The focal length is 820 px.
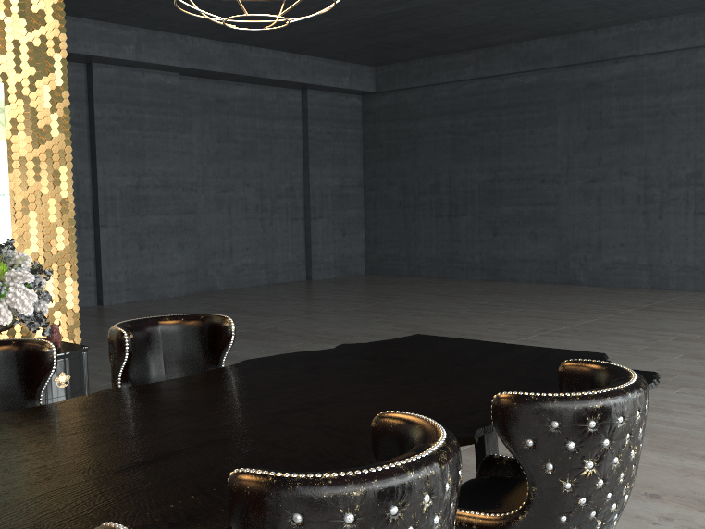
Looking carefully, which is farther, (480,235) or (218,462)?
(480,235)

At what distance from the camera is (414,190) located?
16.7 metres

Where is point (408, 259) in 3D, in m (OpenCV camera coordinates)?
(1.15, -0.10, 16.96)

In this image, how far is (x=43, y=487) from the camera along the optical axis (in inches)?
69.6

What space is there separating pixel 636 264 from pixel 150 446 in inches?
507

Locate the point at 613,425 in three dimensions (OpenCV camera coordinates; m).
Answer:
(0.57, 0.36, 1.82)

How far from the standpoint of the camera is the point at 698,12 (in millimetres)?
12717

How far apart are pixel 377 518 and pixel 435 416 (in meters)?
1.03

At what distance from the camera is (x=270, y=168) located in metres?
15.8

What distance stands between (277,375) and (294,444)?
33.9 inches

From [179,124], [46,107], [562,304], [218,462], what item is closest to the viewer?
[218,462]

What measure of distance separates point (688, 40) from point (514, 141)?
3.42 metres

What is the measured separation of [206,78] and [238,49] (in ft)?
2.66

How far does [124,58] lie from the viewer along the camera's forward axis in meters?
12.5

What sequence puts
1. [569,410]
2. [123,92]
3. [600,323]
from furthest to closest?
[123,92] → [600,323] → [569,410]

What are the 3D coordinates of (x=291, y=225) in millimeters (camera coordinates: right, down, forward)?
(-1207, -781, 16296)

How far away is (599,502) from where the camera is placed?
1.85 m

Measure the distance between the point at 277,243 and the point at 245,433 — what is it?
45.6 feet

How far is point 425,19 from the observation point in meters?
12.7

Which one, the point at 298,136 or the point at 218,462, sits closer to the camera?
the point at 218,462

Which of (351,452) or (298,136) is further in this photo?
(298,136)

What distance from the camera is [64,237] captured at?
5.29 metres

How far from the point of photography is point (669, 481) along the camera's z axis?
4.43m
